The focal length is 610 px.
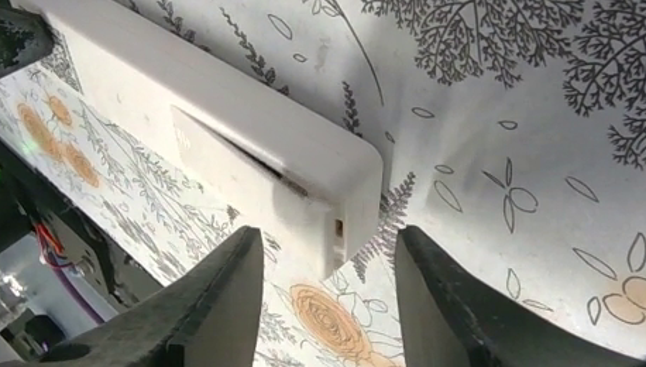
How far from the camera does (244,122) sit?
0.159 metres

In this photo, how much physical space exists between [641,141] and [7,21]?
0.600 ft

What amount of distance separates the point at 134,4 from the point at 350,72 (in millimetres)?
88

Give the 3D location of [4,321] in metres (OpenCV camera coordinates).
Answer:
(-0.425, 0.183, 0.823)

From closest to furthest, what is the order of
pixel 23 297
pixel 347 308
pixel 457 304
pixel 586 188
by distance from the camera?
pixel 457 304, pixel 586 188, pixel 347 308, pixel 23 297

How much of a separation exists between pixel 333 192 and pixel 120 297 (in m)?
0.337

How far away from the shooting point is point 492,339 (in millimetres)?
78

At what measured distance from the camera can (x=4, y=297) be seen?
2.718ft

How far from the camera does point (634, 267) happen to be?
12.6 centimetres

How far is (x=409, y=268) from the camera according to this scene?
122 mm

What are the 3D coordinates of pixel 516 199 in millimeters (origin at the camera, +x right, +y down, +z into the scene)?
(43, 4, 136)

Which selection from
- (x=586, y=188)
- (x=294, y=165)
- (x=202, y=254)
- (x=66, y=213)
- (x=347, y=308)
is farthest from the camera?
(x=66, y=213)

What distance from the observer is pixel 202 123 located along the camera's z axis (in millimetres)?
166

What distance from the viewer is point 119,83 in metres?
0.186

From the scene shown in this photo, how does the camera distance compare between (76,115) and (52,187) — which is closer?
(76,115)

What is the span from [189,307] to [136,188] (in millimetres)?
217

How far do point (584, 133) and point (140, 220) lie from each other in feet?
0.832

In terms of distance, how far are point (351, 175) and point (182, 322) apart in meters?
0.072

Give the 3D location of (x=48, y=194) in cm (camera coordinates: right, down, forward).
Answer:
(-18.2, 0.7, 40.6)

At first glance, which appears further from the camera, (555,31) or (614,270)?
(614,270)

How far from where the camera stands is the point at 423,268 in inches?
4.34

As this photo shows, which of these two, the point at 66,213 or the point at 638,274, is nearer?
the point at 638,274

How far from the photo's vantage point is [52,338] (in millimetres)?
796
